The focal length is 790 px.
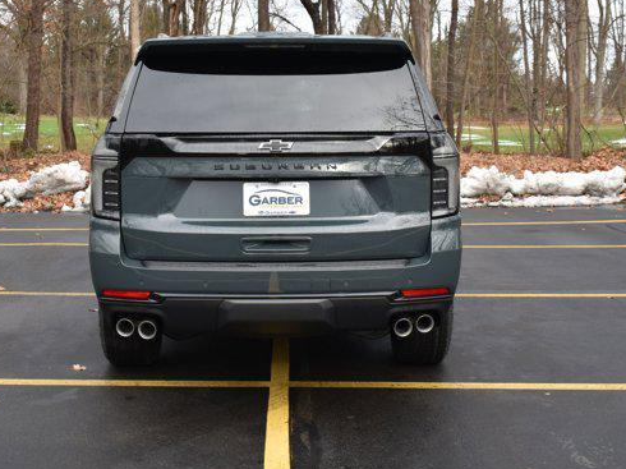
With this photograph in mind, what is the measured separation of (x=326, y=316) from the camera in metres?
3.98

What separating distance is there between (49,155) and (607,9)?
100ft

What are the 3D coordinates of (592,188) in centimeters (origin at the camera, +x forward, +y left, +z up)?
(1443, -505, 84)

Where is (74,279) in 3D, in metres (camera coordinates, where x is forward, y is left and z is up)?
(7.82, 2.37, -0.45)

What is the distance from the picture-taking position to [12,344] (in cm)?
556

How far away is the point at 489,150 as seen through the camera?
36.3 m

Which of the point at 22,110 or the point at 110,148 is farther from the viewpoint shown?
the point at 22,110

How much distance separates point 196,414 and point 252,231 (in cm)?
107

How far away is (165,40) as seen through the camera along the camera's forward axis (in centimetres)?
424

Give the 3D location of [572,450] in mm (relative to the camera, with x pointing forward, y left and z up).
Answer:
(3794, -1225, -1017)

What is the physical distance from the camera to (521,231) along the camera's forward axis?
36.2ft

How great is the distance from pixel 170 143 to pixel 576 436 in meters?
2.49

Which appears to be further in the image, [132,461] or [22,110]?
[22,110]

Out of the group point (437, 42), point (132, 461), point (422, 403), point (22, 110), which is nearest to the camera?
point (132, 461)

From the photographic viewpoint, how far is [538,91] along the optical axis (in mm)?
28805

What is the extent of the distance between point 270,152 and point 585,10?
28307 mm

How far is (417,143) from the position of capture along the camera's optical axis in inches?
160

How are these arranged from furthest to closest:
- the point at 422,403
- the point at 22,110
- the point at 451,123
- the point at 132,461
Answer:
1. the point at 22,110
2. the point at 451,123
3. the point at 422,403
4. the point at 132,461

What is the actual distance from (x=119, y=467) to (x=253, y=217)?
52.3 inches

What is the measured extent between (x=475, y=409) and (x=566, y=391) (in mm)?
666

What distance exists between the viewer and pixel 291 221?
156 inches

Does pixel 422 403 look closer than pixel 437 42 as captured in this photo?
Yes

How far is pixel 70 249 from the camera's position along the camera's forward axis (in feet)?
31.4
